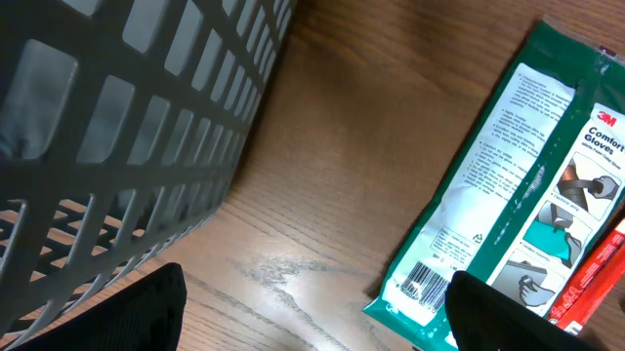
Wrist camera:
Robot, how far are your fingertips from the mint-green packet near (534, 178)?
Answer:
Around 25.2 cm.
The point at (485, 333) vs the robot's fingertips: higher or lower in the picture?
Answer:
Lower.
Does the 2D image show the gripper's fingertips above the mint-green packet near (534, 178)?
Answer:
No.
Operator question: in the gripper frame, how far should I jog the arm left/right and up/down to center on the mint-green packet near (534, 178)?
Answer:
Right: 18.4 cm and down: 4.6 cm.
